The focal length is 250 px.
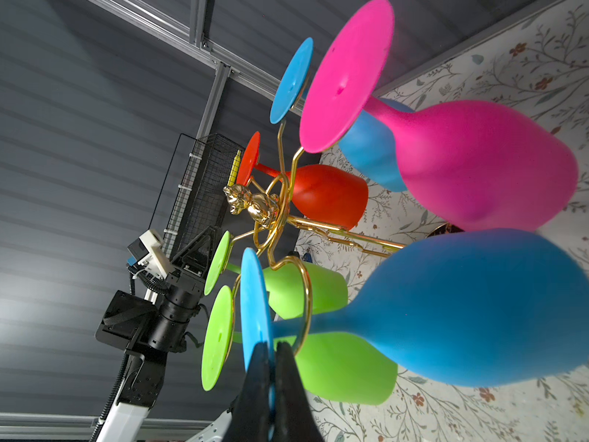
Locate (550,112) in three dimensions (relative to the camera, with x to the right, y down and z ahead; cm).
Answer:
(30.6, -12.3, 32.4)

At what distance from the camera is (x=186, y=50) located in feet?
2.200

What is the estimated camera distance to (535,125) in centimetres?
17.7

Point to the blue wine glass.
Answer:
(469, 309)

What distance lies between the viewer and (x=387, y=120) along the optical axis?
0.180 meters

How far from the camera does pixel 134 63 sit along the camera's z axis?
0.624 m

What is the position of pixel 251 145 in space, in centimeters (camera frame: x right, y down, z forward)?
(-6.1, -9.7, 33.3)

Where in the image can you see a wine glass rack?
(253, 203)

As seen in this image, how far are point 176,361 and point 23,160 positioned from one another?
64.3 cm

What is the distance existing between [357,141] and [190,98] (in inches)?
24.29

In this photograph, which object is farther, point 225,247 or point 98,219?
point 98,219

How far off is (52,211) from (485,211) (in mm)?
839

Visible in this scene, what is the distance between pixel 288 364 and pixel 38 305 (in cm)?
82.7

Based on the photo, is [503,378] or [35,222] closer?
[503,378]

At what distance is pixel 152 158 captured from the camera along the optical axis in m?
0.661

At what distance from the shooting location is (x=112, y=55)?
1.977 feet

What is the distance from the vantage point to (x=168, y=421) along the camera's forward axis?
0.728 m

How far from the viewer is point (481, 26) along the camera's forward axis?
1.482ft
